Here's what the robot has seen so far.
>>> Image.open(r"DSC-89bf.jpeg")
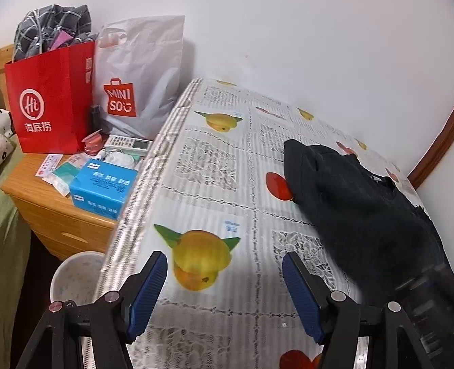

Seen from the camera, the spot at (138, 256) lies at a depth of 159 millimetres.
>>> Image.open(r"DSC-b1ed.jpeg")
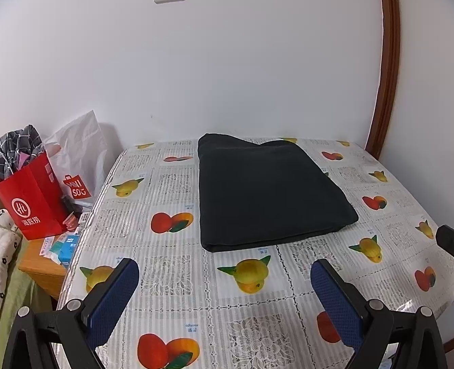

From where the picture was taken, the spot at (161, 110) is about 614 millimetres away.
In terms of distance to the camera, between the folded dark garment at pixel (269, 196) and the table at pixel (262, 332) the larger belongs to the folded dark garment.
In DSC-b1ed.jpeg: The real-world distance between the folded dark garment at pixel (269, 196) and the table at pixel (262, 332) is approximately 226 millimetres.
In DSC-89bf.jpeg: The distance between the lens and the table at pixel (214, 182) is 251 millimetres.
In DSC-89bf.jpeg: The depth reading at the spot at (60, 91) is 306 millimetres.
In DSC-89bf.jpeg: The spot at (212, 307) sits 148 millimetres from the camera.
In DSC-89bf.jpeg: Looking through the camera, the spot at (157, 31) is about 345 millimetres away.
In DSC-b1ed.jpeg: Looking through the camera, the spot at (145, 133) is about 649 millimetres away.
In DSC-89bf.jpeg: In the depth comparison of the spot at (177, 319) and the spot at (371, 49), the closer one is the spot at (177, 319).
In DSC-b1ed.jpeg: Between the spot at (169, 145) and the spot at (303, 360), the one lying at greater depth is the spot at (169, 145).
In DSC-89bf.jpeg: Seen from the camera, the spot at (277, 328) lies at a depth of 149 millimetres.
